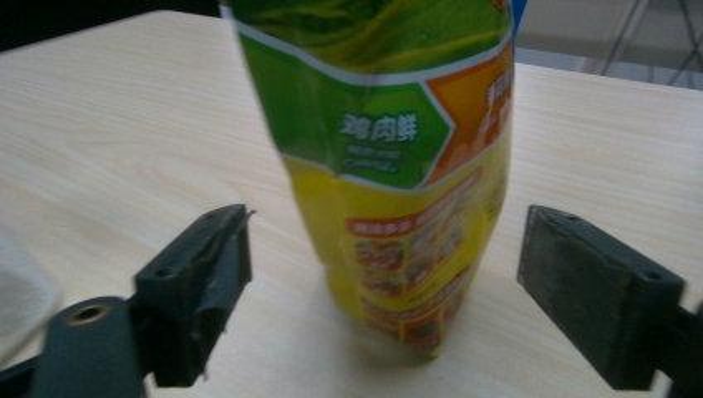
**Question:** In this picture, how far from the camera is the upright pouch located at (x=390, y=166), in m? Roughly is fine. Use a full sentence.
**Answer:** The z-distance from the camera to the upright pouch located at (x=390, y=166) is 0.09m.

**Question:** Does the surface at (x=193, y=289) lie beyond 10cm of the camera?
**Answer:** no

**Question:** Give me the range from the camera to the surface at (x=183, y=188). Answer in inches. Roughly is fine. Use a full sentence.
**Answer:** Along the camera's viewing axis, the surface at (x=183, y=188) is 10in out.

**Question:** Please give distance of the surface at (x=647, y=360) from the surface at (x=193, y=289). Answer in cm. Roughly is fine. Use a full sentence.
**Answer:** The 3D distance between the surface at (x=647, y=360) and the surface at (x=193, y=289) comes to 9cm.

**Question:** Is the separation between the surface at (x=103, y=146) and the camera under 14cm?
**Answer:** no

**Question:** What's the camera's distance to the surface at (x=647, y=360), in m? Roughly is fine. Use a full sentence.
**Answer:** The surface at (x=647, y=360) is at a depth of 0.07m.

